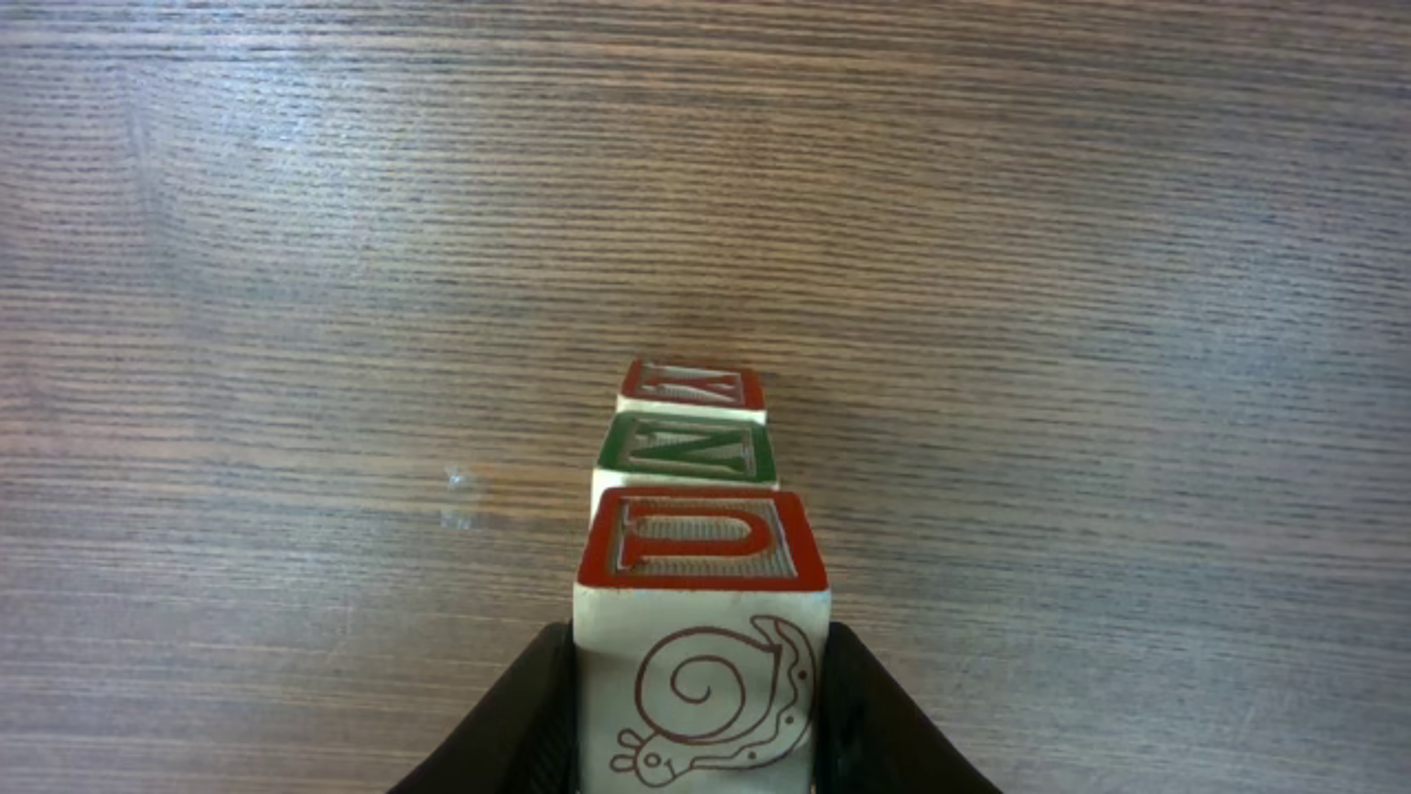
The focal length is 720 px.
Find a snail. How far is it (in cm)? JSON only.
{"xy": [728, 720], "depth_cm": 8.4}
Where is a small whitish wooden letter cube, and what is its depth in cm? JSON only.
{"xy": [702, 603], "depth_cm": 8.0}
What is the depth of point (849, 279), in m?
0.164
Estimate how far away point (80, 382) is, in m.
0.173
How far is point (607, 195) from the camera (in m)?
0.159
